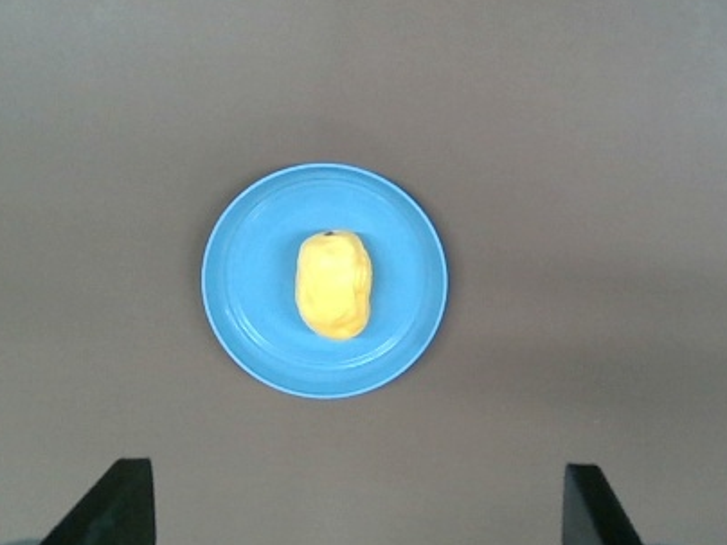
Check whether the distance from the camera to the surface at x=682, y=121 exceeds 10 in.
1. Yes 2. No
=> 1. Yes
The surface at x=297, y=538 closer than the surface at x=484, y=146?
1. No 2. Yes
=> 1. No
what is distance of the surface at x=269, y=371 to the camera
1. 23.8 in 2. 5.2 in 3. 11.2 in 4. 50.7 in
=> 1. 23.8 in
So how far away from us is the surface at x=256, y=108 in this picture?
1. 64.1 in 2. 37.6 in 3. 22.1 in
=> 3. 22.1 in
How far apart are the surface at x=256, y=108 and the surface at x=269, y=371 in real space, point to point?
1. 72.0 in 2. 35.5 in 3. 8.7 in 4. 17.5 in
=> 3. 8.7 in
